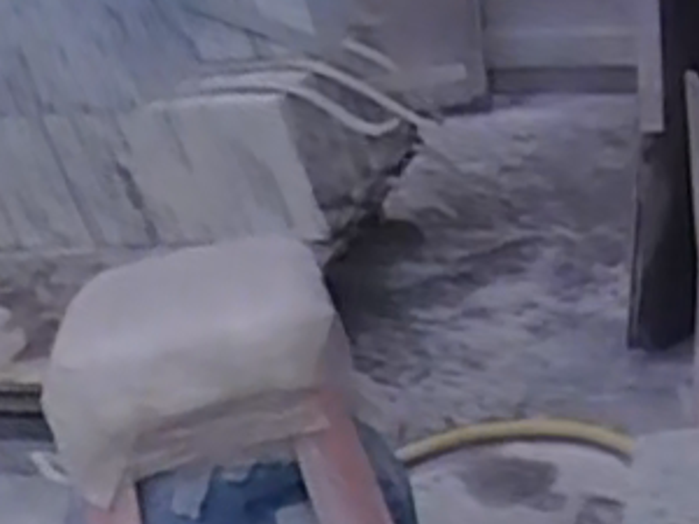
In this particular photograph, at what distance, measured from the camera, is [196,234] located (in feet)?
8.91

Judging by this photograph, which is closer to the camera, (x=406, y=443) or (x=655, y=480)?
(x=655, y=480)

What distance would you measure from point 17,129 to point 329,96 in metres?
0.57

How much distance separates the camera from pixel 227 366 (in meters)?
1.56

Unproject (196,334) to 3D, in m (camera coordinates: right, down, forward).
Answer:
(-0.165, 0.079, 1.557)

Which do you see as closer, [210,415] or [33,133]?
[210,415]

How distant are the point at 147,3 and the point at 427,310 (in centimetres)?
78.5

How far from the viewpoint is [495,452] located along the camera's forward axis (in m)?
2.35

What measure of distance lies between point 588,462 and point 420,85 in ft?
3.21

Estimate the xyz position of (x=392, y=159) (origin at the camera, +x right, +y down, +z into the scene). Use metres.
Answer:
(0.086, -0.203, 2.842)

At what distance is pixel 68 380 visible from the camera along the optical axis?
5.169 ft

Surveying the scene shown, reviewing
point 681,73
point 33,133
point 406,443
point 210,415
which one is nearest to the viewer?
point 210,415

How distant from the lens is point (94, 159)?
258.4 centimetres

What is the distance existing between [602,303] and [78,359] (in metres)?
1.47

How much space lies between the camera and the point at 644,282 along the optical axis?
2.46 metres

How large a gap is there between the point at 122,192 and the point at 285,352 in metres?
1.14

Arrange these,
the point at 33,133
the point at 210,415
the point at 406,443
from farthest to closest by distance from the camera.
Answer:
the point at 33,133 → the point at 406,443 → the point at 210,415

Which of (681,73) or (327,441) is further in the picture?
(681,73)

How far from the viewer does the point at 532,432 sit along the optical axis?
7.813 feet

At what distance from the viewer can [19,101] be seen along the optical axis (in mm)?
2590

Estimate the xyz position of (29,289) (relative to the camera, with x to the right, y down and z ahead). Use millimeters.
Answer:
(-587, 52, 2645)

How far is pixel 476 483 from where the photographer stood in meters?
2.27

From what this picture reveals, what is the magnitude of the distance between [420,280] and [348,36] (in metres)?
0.53
